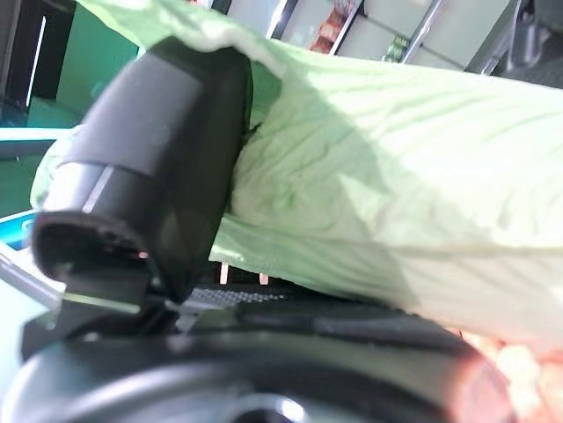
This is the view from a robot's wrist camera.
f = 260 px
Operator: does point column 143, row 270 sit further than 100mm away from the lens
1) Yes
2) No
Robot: 2) No
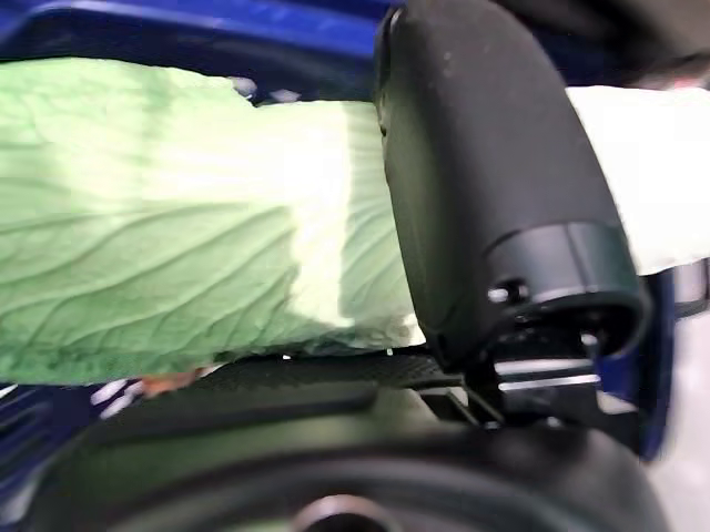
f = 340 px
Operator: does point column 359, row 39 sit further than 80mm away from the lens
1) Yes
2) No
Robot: 1) Yes
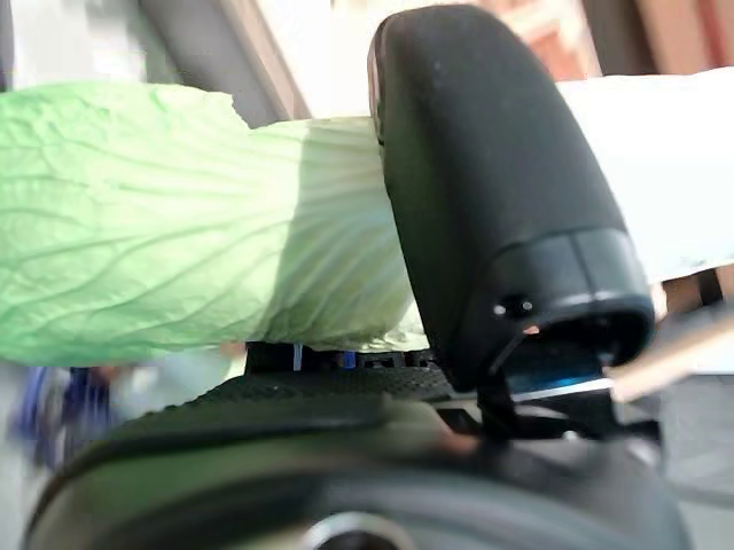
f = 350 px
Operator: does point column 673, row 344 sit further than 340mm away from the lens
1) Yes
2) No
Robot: 1) Yes
